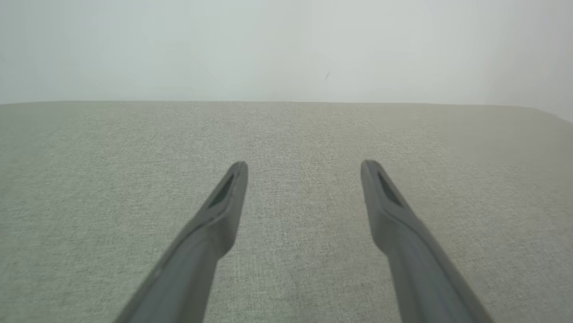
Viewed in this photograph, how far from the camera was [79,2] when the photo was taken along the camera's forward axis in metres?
0.46

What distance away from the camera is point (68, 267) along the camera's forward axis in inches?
6.91

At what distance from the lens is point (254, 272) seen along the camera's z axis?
0.18 meters

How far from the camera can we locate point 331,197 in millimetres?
240

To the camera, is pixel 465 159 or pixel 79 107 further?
pixel 79 107

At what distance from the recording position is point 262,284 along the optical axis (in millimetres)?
176

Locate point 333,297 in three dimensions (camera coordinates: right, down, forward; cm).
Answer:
(3.0, 8.6, 17.3)

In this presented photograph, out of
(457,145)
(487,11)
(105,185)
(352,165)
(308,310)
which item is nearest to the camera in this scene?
(308,310)

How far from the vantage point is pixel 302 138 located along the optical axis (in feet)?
1.05

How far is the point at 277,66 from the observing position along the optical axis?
0.57 meters

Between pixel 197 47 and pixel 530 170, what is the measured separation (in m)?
0.55

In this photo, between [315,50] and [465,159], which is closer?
[465,159]

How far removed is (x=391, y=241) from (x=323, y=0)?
54.6 centimetres

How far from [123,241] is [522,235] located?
0.32 metres

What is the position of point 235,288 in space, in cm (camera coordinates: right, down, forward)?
(-3.2, 7.9, 17.3)

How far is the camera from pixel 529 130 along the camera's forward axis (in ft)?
1.35

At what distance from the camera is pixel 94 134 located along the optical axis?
0.30 meters

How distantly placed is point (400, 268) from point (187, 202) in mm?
187

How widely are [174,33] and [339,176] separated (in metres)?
0.43

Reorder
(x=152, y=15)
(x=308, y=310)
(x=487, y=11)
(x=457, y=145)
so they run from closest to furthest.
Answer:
1. (x=308, y=310)
2. (x=457, y=145)
3. (x=152, y=15)
4. (x=487, y=11)

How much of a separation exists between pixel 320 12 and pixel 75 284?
1.782 feet

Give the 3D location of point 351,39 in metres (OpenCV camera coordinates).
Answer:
(0.135, -0.252, 0.562)

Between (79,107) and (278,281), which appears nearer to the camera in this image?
(278,281)
